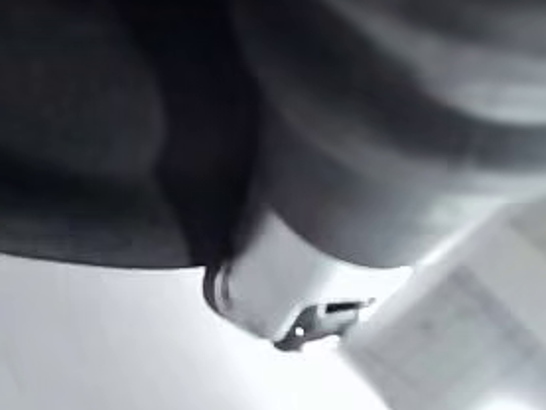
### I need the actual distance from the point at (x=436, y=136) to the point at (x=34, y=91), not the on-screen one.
6.2 centimetres

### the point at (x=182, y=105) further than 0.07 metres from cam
Yep

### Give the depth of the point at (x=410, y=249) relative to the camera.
It's about 10.3 centimetres away.

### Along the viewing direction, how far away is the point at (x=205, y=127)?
Maybe 10.2 centimetres.

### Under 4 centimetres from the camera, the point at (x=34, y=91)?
Nope

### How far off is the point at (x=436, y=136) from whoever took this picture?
About 8.3 centimetres.

